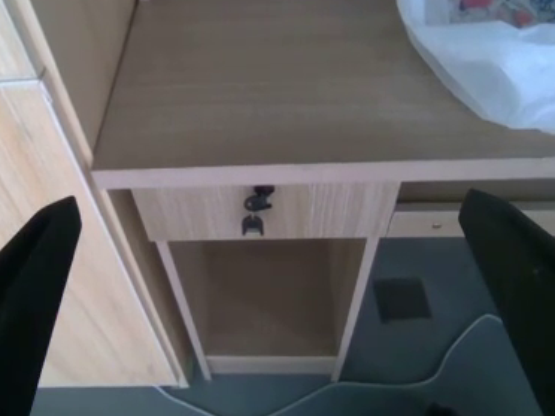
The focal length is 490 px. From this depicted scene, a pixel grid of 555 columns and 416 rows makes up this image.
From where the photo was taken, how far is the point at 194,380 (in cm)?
104.0

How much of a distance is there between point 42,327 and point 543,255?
107 mm

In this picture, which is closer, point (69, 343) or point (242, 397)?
point (69, 343)

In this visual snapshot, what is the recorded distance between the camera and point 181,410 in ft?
3.28

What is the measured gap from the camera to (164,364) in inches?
33.46

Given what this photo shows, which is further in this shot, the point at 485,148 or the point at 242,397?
the point at 242,397

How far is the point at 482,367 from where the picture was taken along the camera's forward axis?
1080mm

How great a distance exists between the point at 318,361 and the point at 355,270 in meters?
0.32

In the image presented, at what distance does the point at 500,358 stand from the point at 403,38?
78.2 centimetres

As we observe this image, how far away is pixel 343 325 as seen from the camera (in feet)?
2.79

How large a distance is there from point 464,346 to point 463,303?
0.11 meters

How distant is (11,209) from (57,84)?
177 millimetres

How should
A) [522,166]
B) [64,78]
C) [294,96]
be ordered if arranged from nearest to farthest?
[64,78] < [522,166] < [294,96]

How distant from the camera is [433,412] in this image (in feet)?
3.28

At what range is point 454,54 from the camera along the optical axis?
50.6 centimetres

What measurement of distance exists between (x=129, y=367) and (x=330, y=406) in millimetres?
429

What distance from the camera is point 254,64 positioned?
58.5cm

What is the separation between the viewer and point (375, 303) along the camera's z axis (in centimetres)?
114.5

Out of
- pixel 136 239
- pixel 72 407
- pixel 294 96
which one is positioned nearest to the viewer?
pixel 294 96

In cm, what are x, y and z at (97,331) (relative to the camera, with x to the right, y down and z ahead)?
(-28.3, 19.6, 73.9)

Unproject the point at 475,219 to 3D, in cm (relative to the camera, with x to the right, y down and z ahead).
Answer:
(5.0, 0.3, 13.1)

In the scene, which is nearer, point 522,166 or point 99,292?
point 522,166

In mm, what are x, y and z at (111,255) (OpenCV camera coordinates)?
(-205, 59, 583)
